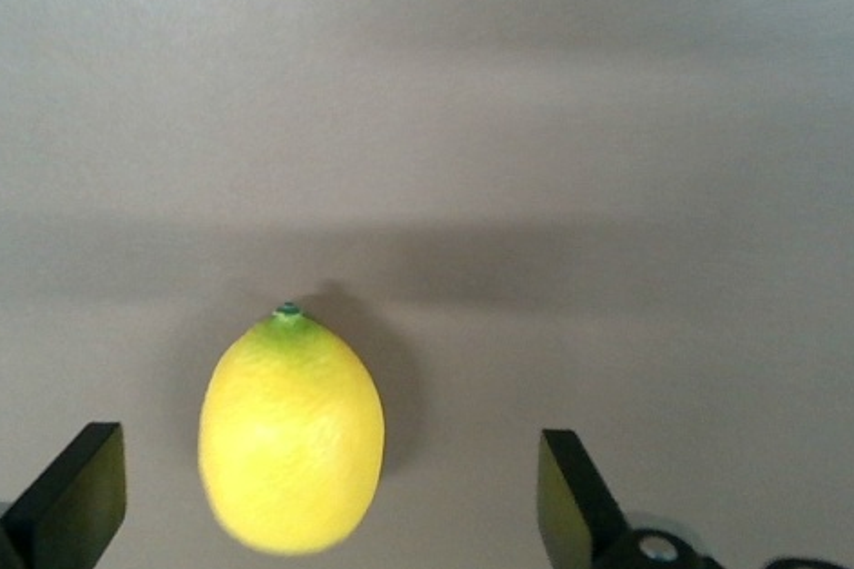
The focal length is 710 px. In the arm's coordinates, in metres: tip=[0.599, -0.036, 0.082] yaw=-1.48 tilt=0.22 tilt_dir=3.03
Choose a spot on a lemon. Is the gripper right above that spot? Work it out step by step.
Lemon: pixel (291, 435)
Where the gripper would land: (346, 378)
Error right in the picture ≈ -0.014 m
Error up in the picture ≈ -0.009 m
Picture right, in the arm's axes = (cos(yaw), sin(yaw)) = (cos(-1.48), sin(-1.48)) = (0.091, -0.996)
Picture up, in the arm's axes = (-sin(yaw), cos(yaw)) = (0.996, 0.091)
Move = error right * picture right + error up * picture up = -0.014 * (0.091, -0.996) + (-0.009) * (0.996, 0.091) = (-0.010, 0.013) m
Goal = tip + move = (0.599, -0.036) + (-0.010, 0.013) = (0.589, -0.023) m
Distance to move = sqrt((-0.010)^2 + 0.013^2) = 0.016 m
Lined up (within 0.02 m)? 0.016 < 0.02, so yes
